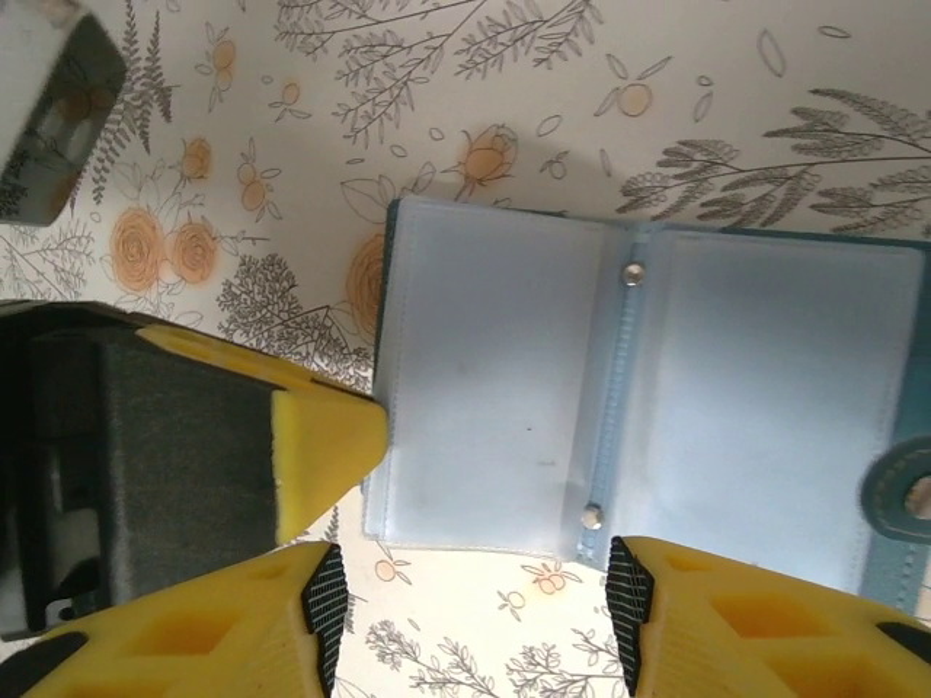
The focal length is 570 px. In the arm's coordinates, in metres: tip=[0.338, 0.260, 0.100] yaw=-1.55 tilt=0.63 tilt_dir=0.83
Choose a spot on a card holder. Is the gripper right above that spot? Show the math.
Card holder: at (589, 381)
Where the gripper would land: (598, 469)
Gap right in the image ≈ -0.001 m
Gap up in the image ≈ 0.025 m
Image right, in the arm's axes = (cos(yaw), sin(yaw)) = (cos(-1.55), sin(-1.55)) = (0.021, -1.000)
Image up, in the arm's axes = (-sin(yaw), cos(yaw)) = (1.000, 0.021)
Move = gap right × image right + gap up × image up = -0.001 × (0.021, -1.000) + 0.025 × (1.000, 0.021) = (0.025, 0.002) m
New position = tip + move = (0.338, 0.260) + (0.025, 0.002) = (0.363, 0.262) m
Distance to move = √(0.025² + 0.002²) = 0.025 m
Lined up (within 0.02 m)? 0.025 ≥ 0.02, so no
